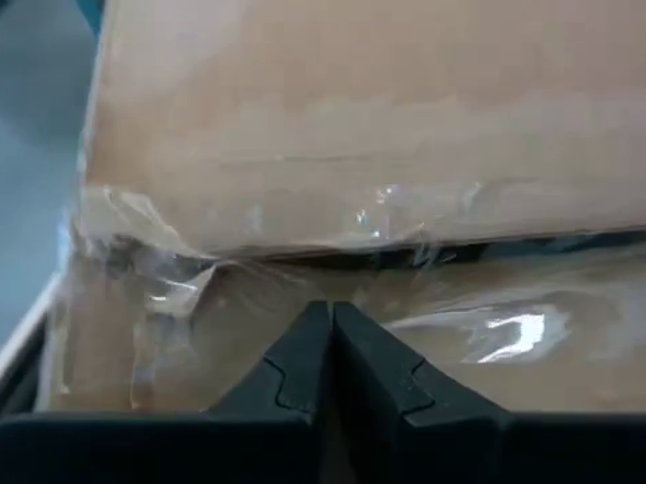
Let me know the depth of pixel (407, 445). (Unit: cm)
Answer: approx. 5.7 centimeters
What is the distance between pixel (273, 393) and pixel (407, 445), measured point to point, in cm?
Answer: approx. 1.9 centimeters
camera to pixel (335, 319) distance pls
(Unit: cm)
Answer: approx. 9.3 centimeters
